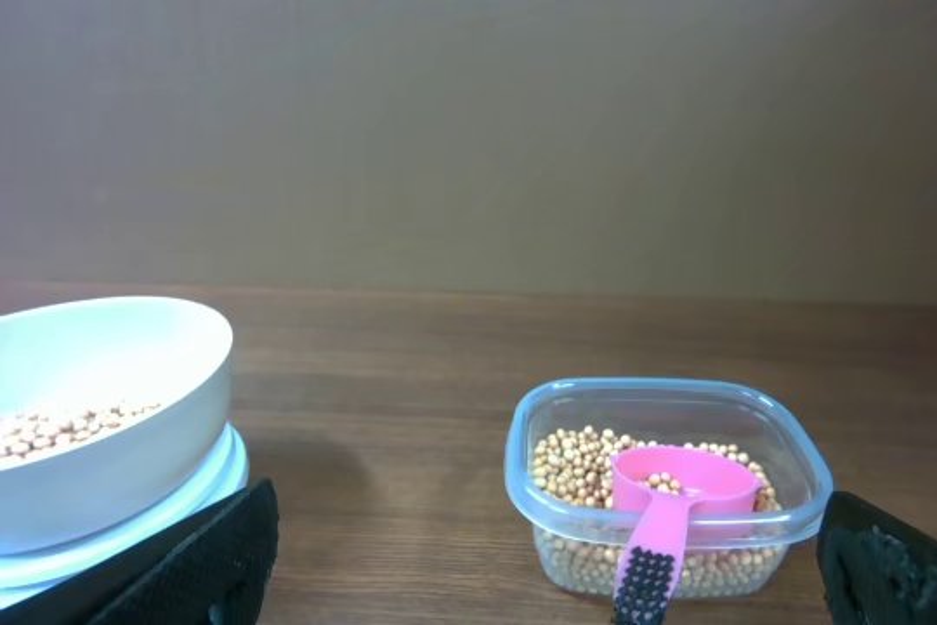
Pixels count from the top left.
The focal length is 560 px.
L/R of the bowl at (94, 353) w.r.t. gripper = left
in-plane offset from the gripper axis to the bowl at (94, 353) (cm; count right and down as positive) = [-28.5, 9.6]
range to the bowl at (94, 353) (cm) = 34.7
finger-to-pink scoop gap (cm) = 24.6
